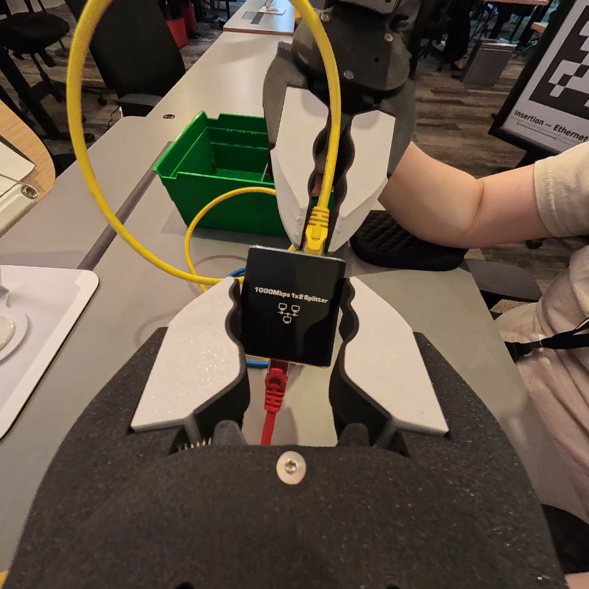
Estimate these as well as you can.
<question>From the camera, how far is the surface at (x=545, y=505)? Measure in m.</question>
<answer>0.222 meters.</answer>
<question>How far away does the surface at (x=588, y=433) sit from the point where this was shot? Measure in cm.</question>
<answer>28.9 centimeters.</answer>
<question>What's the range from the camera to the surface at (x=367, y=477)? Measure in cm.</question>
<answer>4.8 centimeters.</answer>
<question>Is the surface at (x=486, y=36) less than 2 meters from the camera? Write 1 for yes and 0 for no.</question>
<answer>0</answer>
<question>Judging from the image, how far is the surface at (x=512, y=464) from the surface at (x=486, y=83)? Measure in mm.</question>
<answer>4858 millimeters.</answer>
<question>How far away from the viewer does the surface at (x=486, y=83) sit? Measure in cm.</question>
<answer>320.7 centimeters.</answer>
